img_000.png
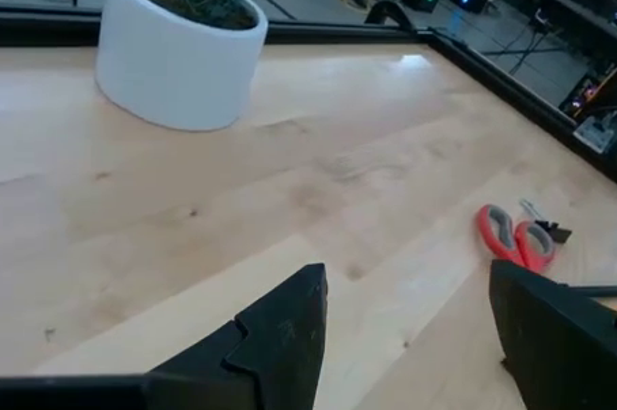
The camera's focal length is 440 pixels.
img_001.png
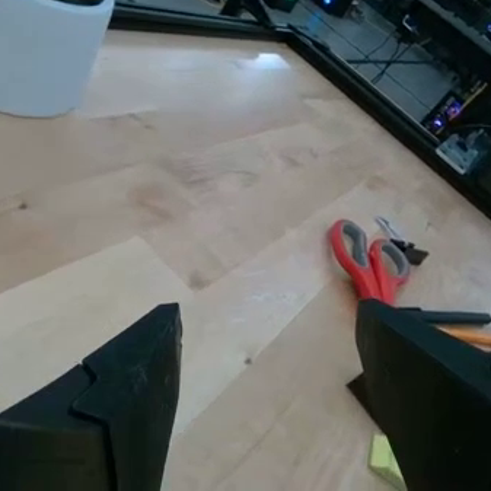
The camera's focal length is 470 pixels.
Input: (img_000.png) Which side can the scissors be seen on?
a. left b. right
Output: b
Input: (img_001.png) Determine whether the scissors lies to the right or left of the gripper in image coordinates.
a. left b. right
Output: b
